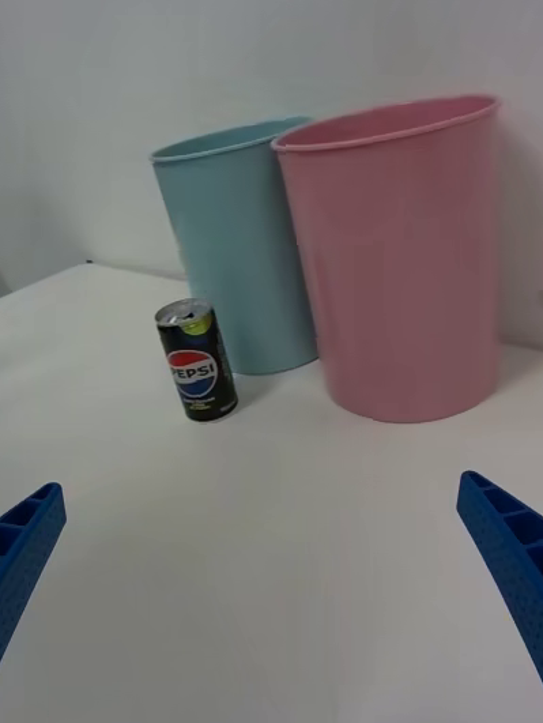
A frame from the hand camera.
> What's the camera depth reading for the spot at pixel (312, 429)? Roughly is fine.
Roughly 450 mm
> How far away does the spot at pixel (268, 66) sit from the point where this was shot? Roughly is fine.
Roughly 540 mm
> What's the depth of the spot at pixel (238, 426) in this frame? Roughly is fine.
Roughly 475 mm
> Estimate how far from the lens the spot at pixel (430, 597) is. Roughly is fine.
Roughly 300 mm
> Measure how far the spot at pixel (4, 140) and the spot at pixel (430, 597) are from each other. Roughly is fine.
Roughly 1137 mm
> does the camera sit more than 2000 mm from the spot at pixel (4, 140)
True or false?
False
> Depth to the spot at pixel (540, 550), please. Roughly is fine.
Roughly 108 mm
